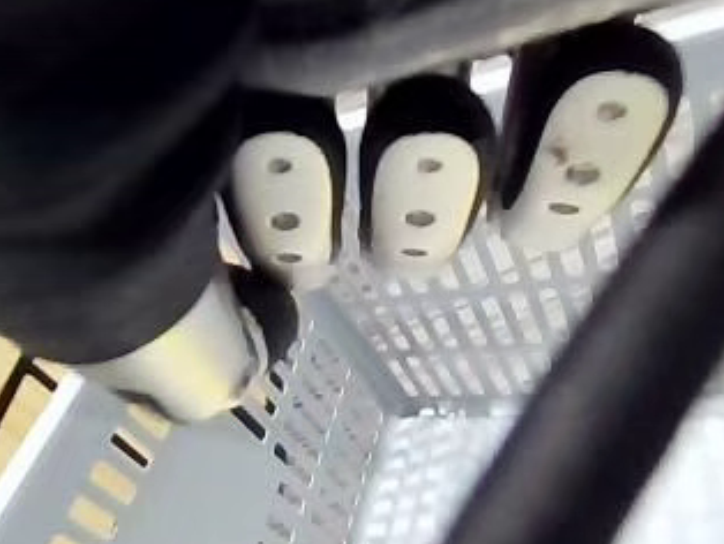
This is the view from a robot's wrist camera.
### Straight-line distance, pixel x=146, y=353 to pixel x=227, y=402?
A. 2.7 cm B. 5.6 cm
A

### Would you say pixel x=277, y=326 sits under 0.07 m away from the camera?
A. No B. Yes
A

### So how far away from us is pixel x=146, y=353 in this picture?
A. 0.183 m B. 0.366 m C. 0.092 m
C

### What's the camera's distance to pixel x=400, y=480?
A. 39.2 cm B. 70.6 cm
A

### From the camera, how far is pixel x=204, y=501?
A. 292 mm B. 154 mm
A

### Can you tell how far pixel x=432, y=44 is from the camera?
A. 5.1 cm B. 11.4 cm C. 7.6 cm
C

